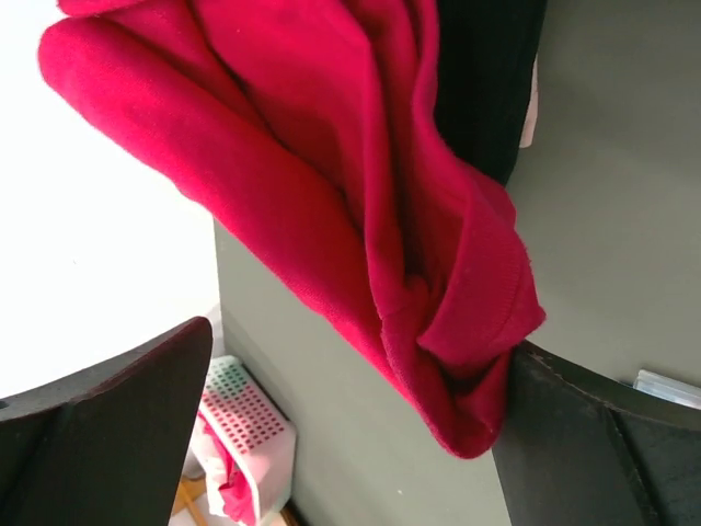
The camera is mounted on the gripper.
(1) depth of pixel [615, 78]
Solution: It's 18.2 centimetres away.
(2) How far away from the viewer does pixel [679, 68] sit?
Solution: I'd say 16.6 centimetres.
(3) what is the distance from camera to pixel [153, 260] minus the distance to pixel [519, 118]
Solution: That's about 36.5 centimetres.
(4) The red t-shirt near [329, 164] and pixel [624, 226]: which is further from the camera?
Solution: My answer is pixel [624, 226].
(5) which of pixel [585, 447] and pixel [32, 29] does the camera see from farther away
Solution: Pixel [32, 29], by depth.
